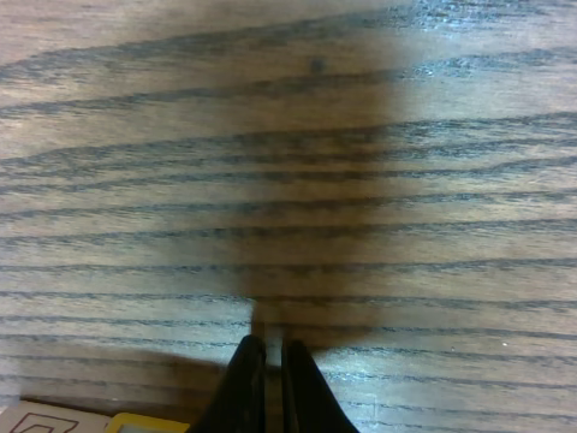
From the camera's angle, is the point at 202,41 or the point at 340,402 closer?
the point at 202,41

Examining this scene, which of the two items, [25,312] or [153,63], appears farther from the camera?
[25,312]

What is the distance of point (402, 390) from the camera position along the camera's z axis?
0.100 metres

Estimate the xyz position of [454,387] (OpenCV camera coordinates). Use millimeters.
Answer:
(42, 43, 98)

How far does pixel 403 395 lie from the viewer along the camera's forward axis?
0.328 feet

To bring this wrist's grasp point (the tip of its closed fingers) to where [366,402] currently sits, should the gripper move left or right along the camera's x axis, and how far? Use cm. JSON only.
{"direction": "right", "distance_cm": 2.2}

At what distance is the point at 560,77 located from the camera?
2.98 inches

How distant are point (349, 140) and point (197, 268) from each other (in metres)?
0.047

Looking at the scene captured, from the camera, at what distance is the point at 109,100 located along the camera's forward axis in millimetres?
86

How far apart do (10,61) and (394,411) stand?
0.412 ft

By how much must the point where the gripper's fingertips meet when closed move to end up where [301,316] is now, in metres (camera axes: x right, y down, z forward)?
(0.005, -0.010, 0.002)

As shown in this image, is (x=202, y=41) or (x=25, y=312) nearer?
(x=202, y=41)

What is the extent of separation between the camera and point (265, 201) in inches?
3.50

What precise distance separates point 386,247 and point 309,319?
0.026 meters

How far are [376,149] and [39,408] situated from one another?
118 millimetres

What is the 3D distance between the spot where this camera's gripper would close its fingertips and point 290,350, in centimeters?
0.8

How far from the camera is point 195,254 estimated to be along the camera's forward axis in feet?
0.310

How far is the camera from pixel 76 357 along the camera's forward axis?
108 millimetres

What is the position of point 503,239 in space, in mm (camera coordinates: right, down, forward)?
(47, 5, 86)

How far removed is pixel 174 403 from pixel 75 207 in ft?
0.197

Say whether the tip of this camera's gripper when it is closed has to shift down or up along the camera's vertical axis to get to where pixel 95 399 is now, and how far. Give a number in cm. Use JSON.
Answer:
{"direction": "down", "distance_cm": 1.8}

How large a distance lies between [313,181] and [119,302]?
0.060 metres

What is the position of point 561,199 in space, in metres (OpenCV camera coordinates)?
(0.058, -0.004, 0.082)

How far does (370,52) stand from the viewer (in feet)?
0.256

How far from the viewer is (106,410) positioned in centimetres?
11.2
